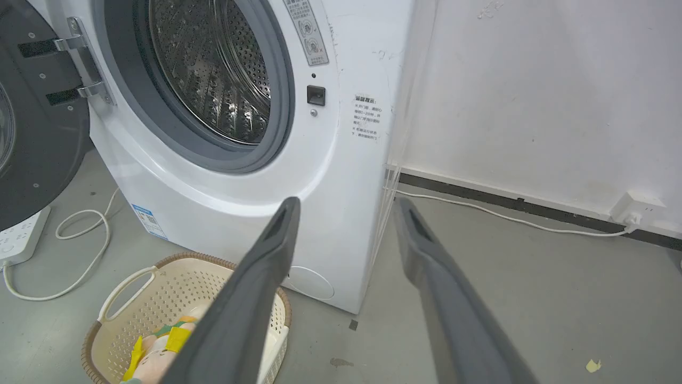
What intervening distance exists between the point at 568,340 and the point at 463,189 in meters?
0.474

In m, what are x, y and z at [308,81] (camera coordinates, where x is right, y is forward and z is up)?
(-0.037, 0.309, 0.127)

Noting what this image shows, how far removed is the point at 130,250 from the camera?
71.0 centimetres

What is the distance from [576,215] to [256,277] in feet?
3.407

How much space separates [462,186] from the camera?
867mm

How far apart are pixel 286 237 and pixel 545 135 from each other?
86.1 cm

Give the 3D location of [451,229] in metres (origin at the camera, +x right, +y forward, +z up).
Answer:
(0.343, 0.799, -0.123)

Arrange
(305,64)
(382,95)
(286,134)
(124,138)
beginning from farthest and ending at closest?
(124,138), (286,134), (305,64), (382,95)

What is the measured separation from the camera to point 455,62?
682 mm

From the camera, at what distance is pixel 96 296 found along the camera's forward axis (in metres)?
0.605

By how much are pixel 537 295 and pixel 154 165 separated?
3.067 feet

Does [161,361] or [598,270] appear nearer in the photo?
[161,361]

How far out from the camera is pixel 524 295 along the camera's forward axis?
0.638 metres

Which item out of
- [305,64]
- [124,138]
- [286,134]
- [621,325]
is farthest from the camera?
[621,325]

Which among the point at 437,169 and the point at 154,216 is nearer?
the point at 154,216

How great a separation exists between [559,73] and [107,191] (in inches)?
55.25

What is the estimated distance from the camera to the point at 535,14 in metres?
0.568

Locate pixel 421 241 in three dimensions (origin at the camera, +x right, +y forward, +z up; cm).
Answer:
(2.9, 9.2, -1.9)

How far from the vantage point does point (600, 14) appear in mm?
526

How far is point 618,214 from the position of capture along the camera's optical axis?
744mm

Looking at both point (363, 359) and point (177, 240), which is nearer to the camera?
point (363, 359)

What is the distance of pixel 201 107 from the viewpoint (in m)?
0.560

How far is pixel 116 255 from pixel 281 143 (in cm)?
66.0
